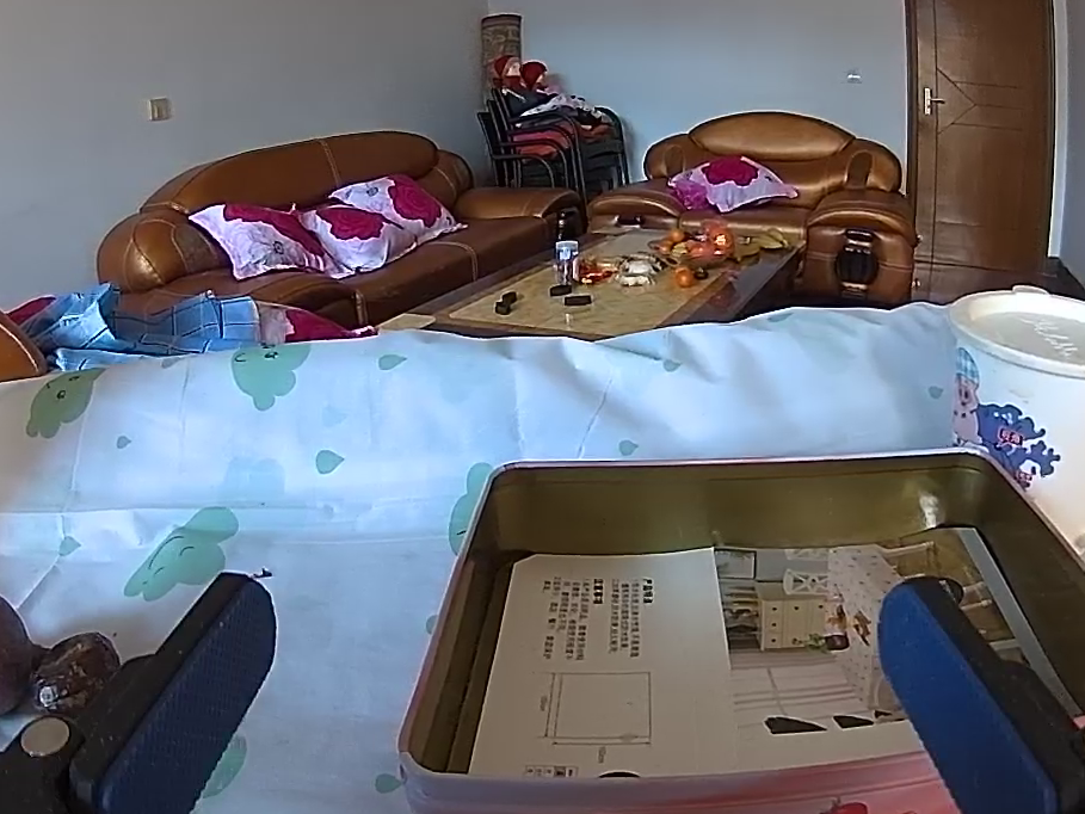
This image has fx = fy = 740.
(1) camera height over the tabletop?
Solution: 7.1 inches
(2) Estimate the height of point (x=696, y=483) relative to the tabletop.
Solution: 1.5 inches
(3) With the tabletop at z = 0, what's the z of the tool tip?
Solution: 3.9 inches
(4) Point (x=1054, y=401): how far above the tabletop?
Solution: 3.0 inches
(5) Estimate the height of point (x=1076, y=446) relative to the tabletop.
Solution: 2.4 inches
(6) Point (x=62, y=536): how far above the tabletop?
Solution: 0.0 inches
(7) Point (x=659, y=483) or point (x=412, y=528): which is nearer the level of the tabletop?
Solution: point (x=412, y=528)
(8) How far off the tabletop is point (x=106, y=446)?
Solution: 1.3 inches
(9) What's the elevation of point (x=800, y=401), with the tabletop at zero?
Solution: 1.4 inches
